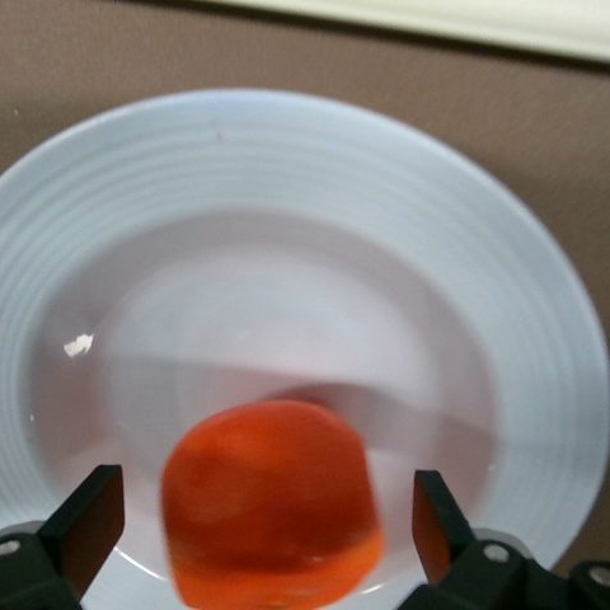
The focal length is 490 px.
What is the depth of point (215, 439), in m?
0.14
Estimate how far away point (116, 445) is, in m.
0.18
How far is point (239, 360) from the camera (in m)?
0.17
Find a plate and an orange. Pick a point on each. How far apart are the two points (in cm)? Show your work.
Plate: at (271, 141), depth ~ 12.3 cm
Orange: at (271, 502), depth ~ 13.5 cm
Gap in the image plane ~ 9.5 cm
Depth gap = 13.5 - 12.3 = 1.2 cm
Straight-line distance = sqrt(gap in the image plane**2 + depth gap**2) = sqrt(9.5**2 + 1.2**2) = 9.6 cm
